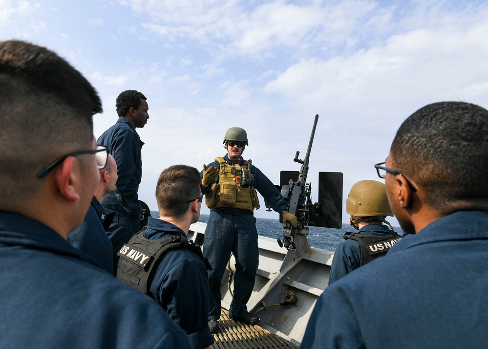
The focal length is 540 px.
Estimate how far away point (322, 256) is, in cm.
425.7
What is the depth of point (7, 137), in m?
1.824
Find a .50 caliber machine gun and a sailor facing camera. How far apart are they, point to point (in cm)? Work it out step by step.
.50 caliber machine gun: pixel (305, 205), depth ≈ 450.7 cm
Sailor facing camera: pixel (235, 224), depth ≈ 415.9 cm
Offset across the image ≈ 59.1 cm
Depth offset = 450.7 - 415.9 = 34.8 cm
Distance = √(offset across the image² + depth offset²) = √(59.1² + 34.8²) = 68.6 cm
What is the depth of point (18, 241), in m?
1.798
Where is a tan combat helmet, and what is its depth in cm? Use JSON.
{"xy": [368, 202], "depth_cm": 321.3}
